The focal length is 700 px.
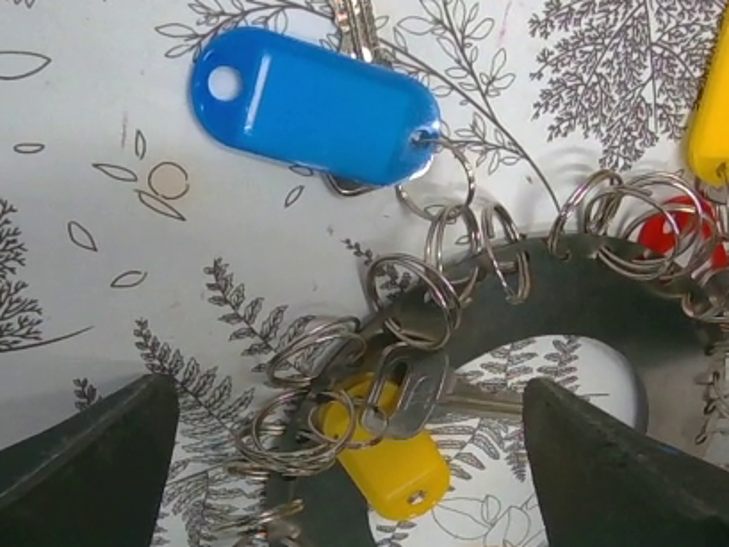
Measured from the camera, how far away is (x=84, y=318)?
137mm

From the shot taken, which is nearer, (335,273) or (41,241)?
(41,241)

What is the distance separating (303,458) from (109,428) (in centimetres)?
6.5

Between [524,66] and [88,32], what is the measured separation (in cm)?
8.5

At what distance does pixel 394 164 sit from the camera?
0.141 metres

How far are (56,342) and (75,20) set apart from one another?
6.1 centimetres

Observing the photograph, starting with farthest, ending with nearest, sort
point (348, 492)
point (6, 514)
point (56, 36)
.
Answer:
point (348, 492), point (56, 36), point (6, 514)

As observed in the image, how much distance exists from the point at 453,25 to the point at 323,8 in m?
0.027

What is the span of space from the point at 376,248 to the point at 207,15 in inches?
2.29

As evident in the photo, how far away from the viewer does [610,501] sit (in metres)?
0.096

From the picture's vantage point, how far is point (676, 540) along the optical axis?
0.251 ft

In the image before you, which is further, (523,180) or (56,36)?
(523,180)

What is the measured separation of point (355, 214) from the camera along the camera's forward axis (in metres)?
0.148

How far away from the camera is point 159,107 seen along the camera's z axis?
0.126 meters

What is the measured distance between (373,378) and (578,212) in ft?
0.206

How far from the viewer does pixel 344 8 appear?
0.428ft

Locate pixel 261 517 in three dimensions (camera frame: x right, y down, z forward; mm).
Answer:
(-26, 61, 173)

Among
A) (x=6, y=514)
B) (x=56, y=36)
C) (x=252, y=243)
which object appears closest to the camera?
(x=6, y=514)

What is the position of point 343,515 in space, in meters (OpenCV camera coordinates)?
(-0.006, 0.063, 0.179)

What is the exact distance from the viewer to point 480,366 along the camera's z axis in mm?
177

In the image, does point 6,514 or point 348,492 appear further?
point 348,492

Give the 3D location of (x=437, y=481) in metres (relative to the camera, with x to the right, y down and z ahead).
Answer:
(0.019, 0.054, 0.180)

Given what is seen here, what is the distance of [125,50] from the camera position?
12.1 centimetres
